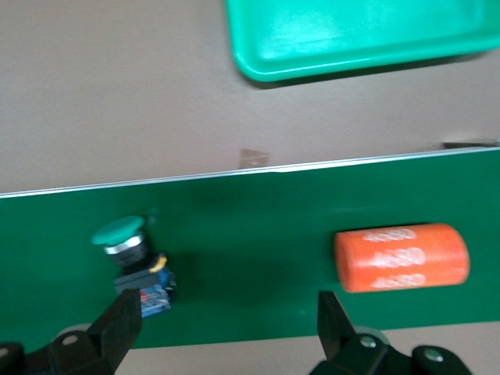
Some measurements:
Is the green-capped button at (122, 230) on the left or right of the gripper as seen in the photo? left
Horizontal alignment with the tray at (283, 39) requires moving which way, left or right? right
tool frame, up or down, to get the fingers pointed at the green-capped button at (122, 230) up
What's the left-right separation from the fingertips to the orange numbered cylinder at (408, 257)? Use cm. 12.6 cm right
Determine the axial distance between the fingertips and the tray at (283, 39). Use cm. 14.4 cm
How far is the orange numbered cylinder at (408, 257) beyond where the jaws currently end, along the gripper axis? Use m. 0.055 m
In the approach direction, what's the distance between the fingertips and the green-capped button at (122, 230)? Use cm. 6.9 cm
